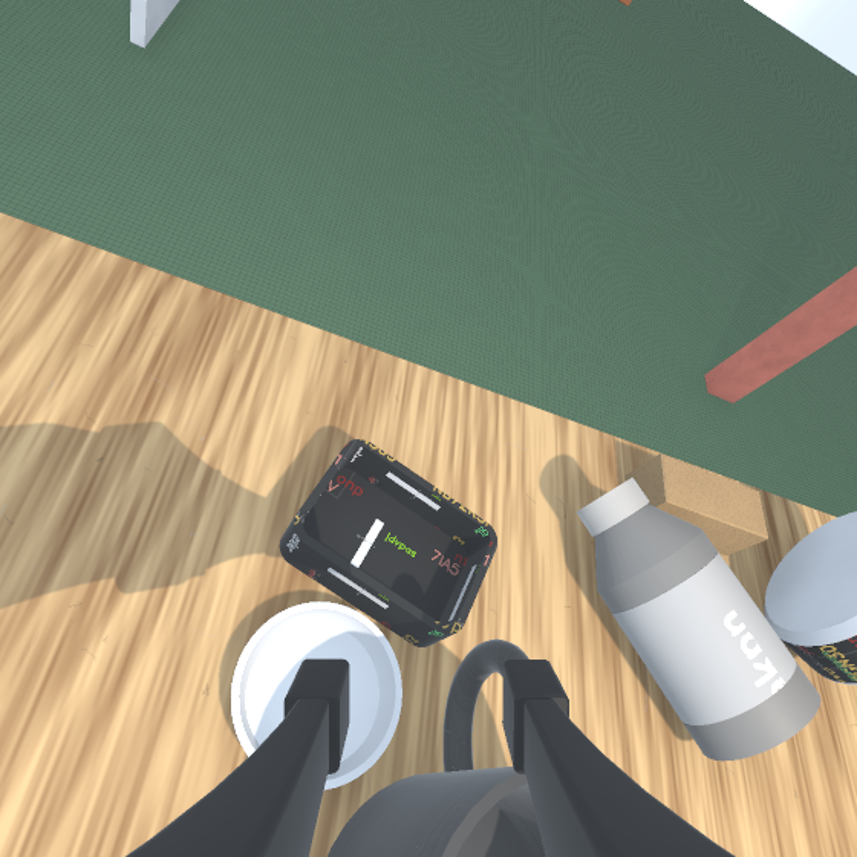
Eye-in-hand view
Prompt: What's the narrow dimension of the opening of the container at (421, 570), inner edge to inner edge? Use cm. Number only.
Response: 4.4

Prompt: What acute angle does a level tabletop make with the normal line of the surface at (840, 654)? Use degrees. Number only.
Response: 1

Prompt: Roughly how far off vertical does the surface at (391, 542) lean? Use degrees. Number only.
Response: 90

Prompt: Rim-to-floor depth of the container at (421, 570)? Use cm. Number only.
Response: 2.0

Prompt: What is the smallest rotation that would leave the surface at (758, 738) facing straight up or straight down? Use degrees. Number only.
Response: 55

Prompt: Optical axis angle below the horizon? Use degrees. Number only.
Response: 51

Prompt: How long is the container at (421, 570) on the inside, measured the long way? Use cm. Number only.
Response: 6.7

